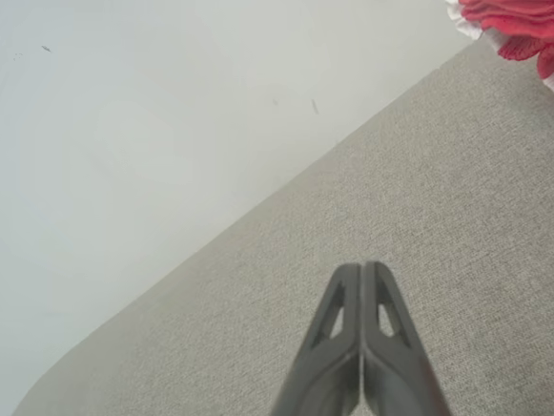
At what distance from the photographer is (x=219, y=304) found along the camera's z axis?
14.68 inches

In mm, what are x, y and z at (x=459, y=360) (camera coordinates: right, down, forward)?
(75, 63, 180)

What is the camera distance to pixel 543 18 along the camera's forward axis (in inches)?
6.50

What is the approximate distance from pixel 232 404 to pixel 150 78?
0.446m

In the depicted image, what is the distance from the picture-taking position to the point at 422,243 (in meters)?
0.242

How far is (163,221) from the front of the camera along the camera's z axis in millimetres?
717

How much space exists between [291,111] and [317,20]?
0.360 ft

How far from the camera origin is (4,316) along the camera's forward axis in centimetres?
85.0

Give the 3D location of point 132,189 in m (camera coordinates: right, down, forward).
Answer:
(-0.192, -0.023, 0.694)

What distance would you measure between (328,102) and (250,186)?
0.161m

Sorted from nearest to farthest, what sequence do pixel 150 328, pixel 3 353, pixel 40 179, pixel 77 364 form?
pixel 150 328, pixel 77 364, pixel 40 179, pixel 3 353

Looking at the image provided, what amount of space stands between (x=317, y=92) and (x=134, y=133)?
0.237 meters

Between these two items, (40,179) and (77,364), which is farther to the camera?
(40,179)

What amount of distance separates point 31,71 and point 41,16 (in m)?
0.067

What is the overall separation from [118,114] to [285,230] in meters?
0.349

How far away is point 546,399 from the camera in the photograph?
14.3 centimetres

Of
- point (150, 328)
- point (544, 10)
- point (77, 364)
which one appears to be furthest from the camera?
point (77, 364)

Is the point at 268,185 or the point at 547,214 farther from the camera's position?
the point at 268,185

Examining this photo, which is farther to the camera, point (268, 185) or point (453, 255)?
point (268, 185)

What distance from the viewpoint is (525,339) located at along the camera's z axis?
0.164 metres

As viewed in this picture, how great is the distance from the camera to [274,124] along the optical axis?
621 mm

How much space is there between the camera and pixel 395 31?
0.541 m

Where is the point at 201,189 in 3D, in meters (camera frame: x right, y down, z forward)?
(-0.099, -0.024, 0.681)
